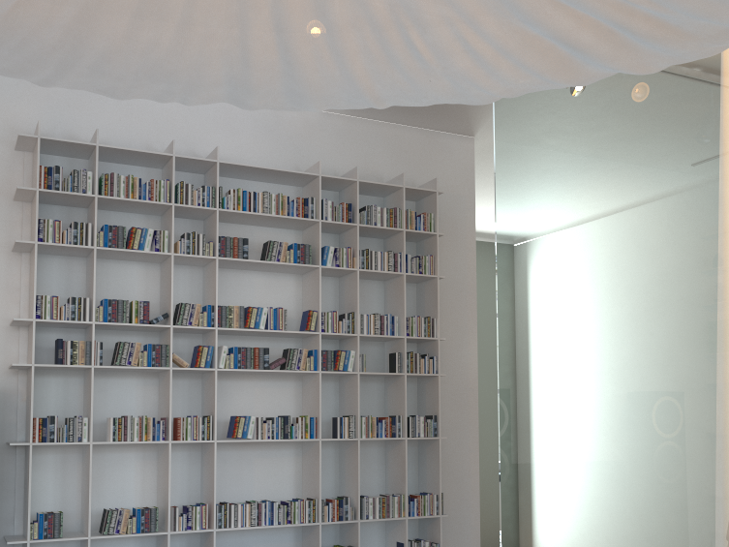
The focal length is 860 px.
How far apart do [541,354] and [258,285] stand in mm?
2461

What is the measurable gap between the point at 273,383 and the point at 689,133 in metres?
2.90

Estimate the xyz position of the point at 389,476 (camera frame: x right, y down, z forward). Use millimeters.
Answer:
(131, 1058, 4384)

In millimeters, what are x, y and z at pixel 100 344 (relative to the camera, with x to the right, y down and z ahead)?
(-1143, 307, 3711)

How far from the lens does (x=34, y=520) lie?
3667 millimetres

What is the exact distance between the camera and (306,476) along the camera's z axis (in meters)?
4.18

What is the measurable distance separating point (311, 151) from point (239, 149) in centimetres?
39

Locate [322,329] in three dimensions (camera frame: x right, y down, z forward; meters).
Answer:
(-0.20, 0.28, 4.18)

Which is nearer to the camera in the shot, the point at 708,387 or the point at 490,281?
the point at 708,387

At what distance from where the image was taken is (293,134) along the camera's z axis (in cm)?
452

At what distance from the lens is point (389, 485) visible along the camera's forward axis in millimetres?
4377

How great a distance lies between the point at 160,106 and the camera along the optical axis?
4226 mm

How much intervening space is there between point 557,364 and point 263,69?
4.54 feet

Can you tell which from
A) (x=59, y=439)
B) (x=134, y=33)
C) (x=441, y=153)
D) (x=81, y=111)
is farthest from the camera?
(x=441, y=153)

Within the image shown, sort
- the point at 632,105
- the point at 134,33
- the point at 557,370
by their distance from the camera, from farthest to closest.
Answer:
1. the point at 557,370
2. the point at 632,105
3. the point at 134,33

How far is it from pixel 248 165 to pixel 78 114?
2.61 feet

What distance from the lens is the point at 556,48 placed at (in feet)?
2.45

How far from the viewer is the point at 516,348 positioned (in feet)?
6.97

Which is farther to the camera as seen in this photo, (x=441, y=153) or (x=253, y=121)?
(x=441, y=153)

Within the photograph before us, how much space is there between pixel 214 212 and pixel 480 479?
4.18m

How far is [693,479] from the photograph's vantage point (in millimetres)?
1580

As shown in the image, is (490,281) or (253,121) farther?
(490,281)

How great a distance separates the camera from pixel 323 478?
428 cm
